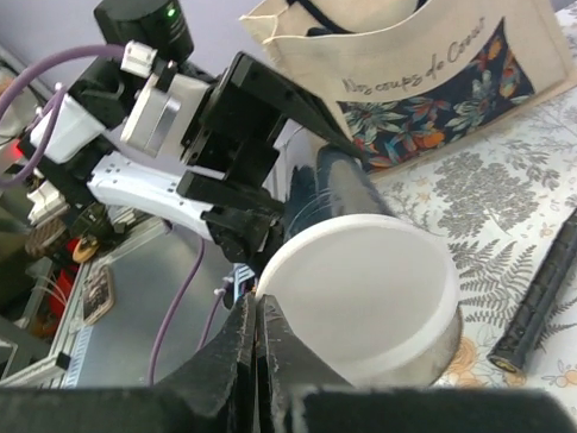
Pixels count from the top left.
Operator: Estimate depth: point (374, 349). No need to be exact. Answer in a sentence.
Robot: The camera is separated from point (374, 349) by 6 inches.
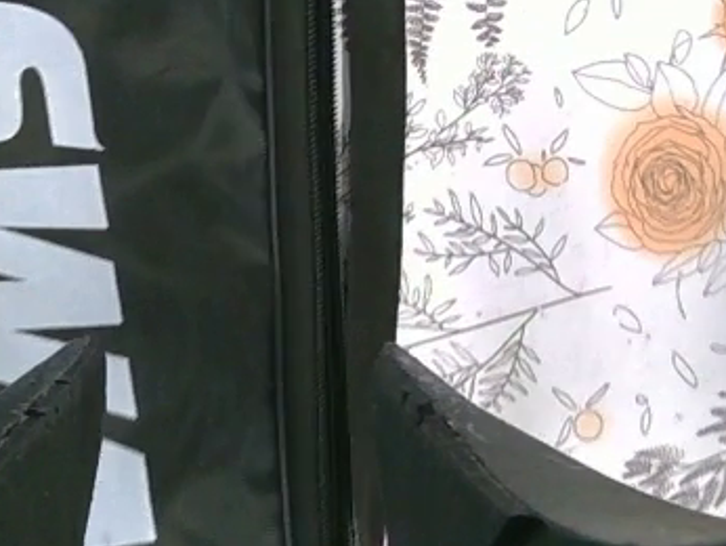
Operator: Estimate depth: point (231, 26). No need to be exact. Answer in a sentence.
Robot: The camera is separated from point (231, 26) by 8 inches.
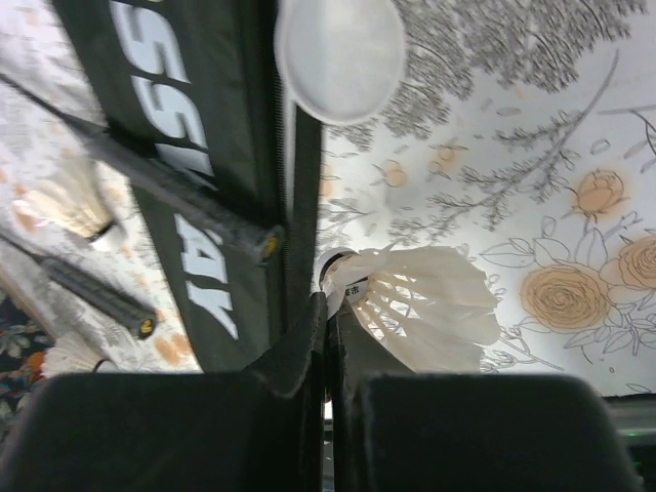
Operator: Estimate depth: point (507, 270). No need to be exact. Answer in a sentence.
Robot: The camera is separated from point (507, 270) by 8 inches.
